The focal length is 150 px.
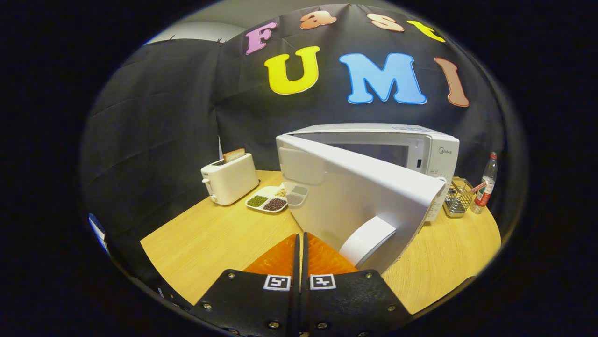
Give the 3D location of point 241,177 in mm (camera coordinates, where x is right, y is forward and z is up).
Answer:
(-233, 547, -11)

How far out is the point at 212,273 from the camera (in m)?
0.22

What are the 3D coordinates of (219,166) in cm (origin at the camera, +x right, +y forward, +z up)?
(-27.4, 45.3, 3.0)

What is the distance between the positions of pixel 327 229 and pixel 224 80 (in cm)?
107.1

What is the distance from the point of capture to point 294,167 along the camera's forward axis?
0.27 m

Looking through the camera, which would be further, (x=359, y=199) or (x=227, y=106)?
(x=227, y=106)

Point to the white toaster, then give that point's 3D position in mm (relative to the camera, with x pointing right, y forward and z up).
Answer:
(230, 179), at (-255, 497, -21)

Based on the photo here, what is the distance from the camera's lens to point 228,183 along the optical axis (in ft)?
1.60

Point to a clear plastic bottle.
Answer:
(485, 185)

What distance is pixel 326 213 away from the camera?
19.7 centimetres

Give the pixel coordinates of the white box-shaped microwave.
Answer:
[373, 154]

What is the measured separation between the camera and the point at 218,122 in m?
0.83

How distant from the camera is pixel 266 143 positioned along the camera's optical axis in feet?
2.60

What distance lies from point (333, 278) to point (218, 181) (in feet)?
1.61

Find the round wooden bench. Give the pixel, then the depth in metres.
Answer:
[210, 238], 0.341 metres

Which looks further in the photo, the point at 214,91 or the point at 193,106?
the point at 214,91

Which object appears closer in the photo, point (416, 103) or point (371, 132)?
point (371, 132)

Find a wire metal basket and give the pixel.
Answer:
(458, 199)

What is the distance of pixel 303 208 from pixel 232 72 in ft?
3.28

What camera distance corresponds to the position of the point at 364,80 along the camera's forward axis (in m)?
0.49

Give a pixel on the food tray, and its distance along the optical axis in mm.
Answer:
(271, 199), 511 mm

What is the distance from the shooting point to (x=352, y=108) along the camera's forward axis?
0.58 m

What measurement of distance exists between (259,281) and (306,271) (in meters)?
0.03
